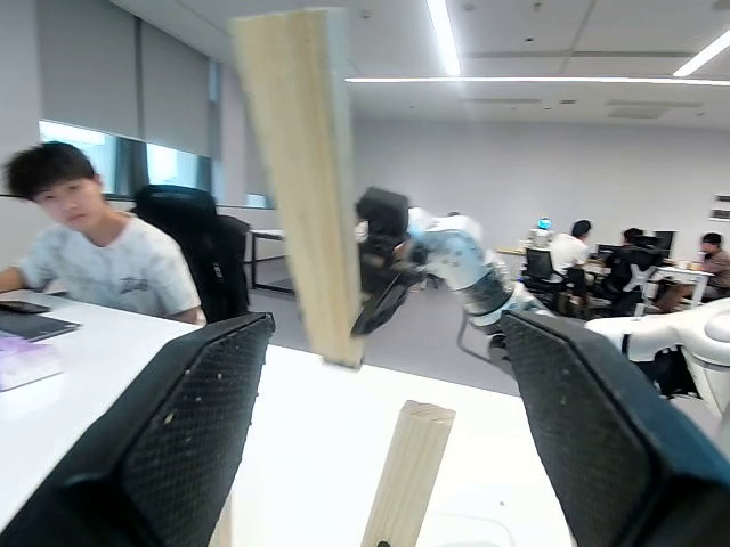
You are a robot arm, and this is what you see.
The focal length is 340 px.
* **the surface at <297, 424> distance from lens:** 58.2 cm.
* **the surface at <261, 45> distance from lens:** 15.5 cm.
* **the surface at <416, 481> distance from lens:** 22.6 cm.
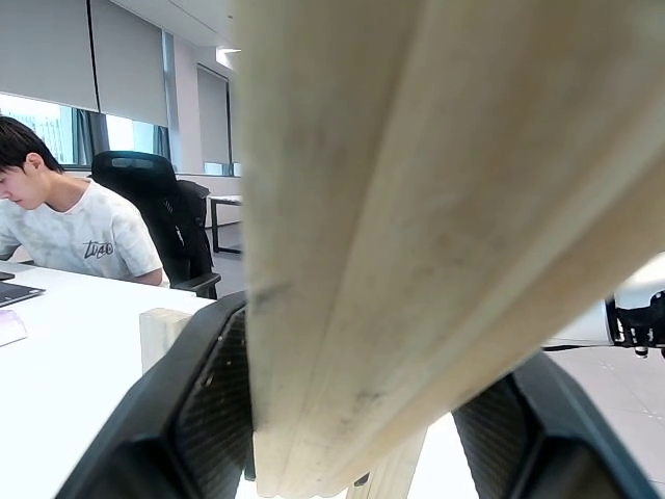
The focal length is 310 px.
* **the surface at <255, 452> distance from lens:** 8.7 cm.
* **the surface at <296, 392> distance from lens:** 6.7 cm.
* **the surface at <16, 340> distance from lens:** 58.5 cm.
